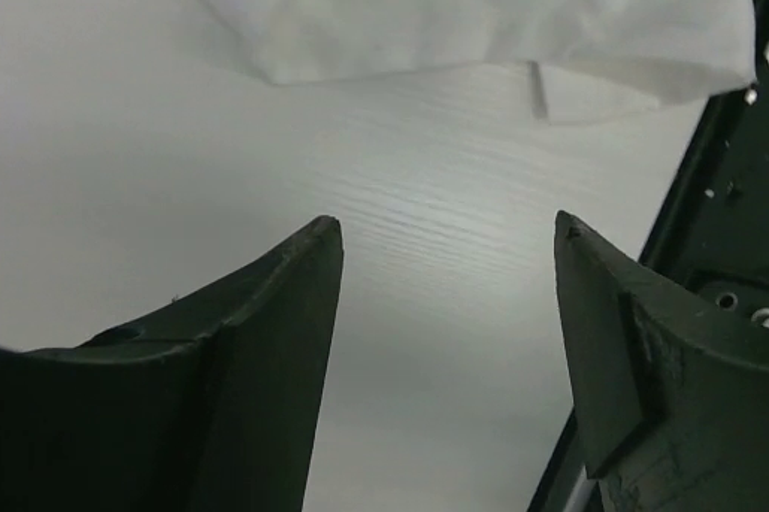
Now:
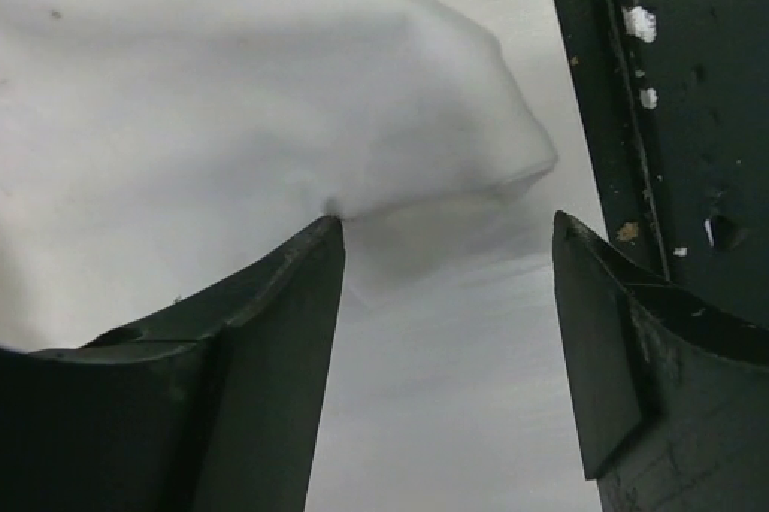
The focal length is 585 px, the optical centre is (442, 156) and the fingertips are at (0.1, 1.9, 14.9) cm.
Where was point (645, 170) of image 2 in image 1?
[722, 137]
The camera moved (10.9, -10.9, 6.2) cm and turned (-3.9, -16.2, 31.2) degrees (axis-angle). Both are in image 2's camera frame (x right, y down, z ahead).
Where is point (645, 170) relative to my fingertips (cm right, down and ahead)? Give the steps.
Match in image 1: (722, 137)
Lens distortion: small
Without the rotation = (722, 137) rotated by (3.9, 16.2, -31.2) degrees = (883, -132)
Shift in y = -132 − 170 = -302 px
Pixels from centre = -132 − 156 = -288 px
Depth = (focal length × move down − pixels from centre × move ahead) / shift = (585 × (-10.9) − (-288) × 6.2) / (-302) = (-6376.5 − (-1785.6)) / (-302) = -4590.9 / (-302) = 15.2 cm
Right of the camera = (x − centre x) × depth / focal length = (645 − 442) × 15.2 / 585 = 5.3 cm
Down from the camera = (y − centre y) × depth / focal length = (170 − 156) × 15.2 / 585 = 0.4 cm
From the fingertips = (right, down, depth) − fingertips = (5.3, 0.4, 15.2) − (0.1, 1.9, 14.9) = (5.2, -1.5, 0.3) cm
Between the fingers? no
